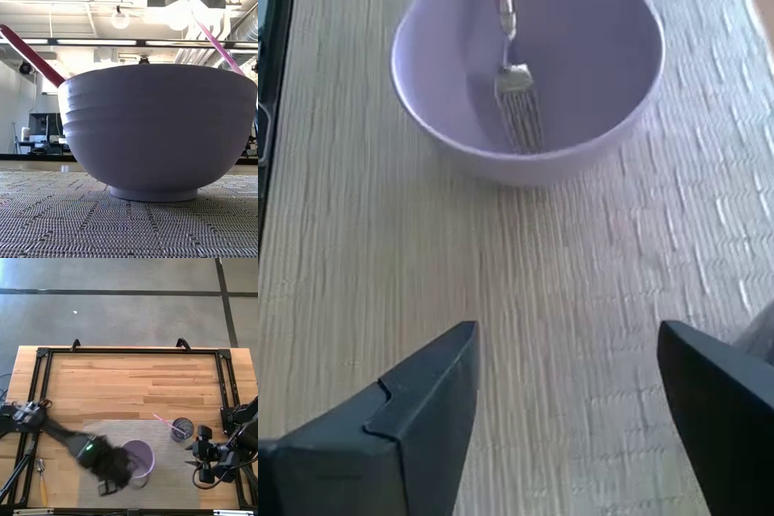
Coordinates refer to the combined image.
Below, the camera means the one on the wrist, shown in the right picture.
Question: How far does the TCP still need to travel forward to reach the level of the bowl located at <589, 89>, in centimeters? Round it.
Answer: 22 centimeters.

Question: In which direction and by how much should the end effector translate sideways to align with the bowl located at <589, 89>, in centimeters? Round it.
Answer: Right 3 centimeters.

